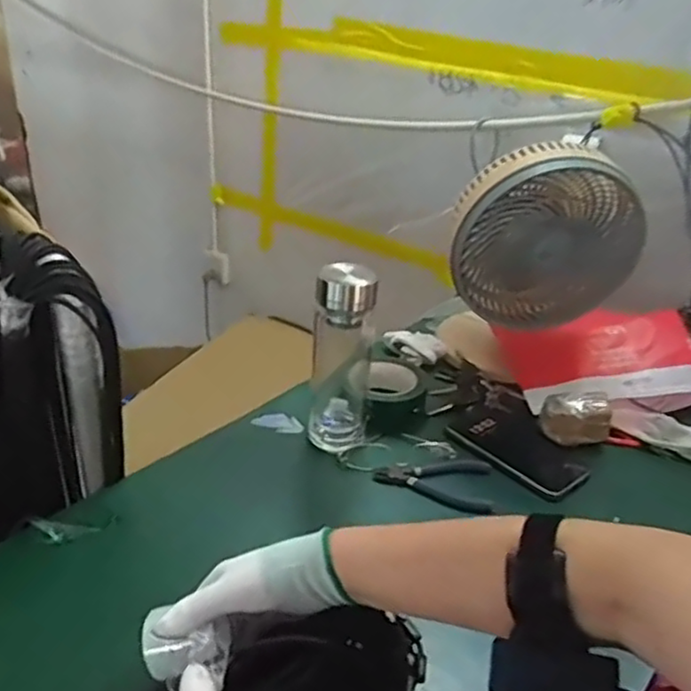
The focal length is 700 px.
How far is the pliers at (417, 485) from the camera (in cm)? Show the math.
Opposite edges: (373, 474), (487, 474)
True size across the line of sight ≈ 12.4 cm
Size in pixels = 487 - 373 = 114 px
Depth = focal length × true size / size in pixels = 700 × 12.4 / 114 = 76.1 cm
